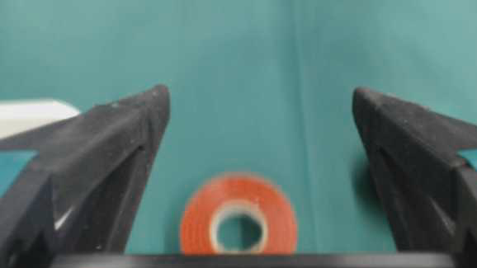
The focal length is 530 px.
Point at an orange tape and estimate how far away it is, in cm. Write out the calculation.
Location: (233, 194)
Edge pixels: (184, 214), (293, 213)
Apparent span = sqrt((293 - 184)^2 + (214 - 213)^2) = 109 px
Physical span ≈ 7.2 cm
Depth = focal length * physical span / apparent span = 530 * 7.2 / 109 = 35.0 cm
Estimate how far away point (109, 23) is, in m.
0.43
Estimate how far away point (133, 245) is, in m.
0.35
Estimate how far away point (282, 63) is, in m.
0.41
